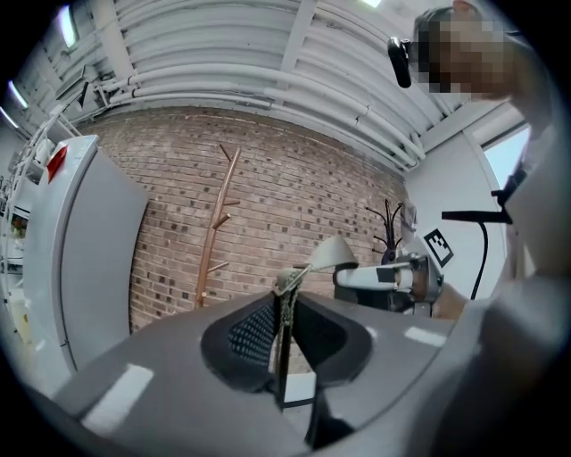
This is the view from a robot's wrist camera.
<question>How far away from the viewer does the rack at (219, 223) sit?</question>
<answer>0.474 m</answer>
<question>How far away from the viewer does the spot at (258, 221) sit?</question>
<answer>0.874 m</answer>
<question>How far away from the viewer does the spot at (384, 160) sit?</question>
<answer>1.404 m</answer>
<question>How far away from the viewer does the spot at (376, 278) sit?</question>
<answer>0.137 m</answer>
